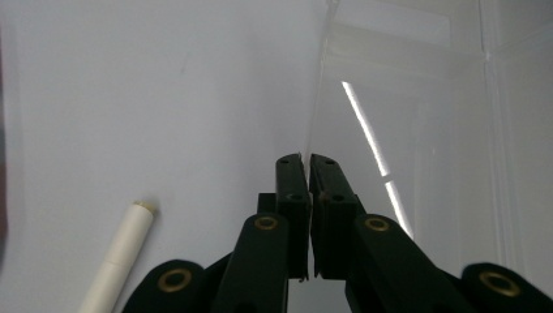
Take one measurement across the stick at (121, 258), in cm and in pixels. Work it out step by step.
Physical span ≈ 1.3 cm
Edges: (107, 252), (133, 264)
Span in the image = √((133 - 107)² + (264 - 252)²) = 29 px
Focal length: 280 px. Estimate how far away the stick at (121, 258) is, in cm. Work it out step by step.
Distance = focal length · physical span / span in the image = 280 · 1.3 / 29 = 12.6 cm
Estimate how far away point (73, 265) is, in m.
0.131
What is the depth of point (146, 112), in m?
0.159
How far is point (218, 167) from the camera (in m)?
0.156
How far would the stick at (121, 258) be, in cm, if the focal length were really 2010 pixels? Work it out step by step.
Distance = focal length · physical span / span in the image = 2010 · 1.3 / 29 = 90.1 cm
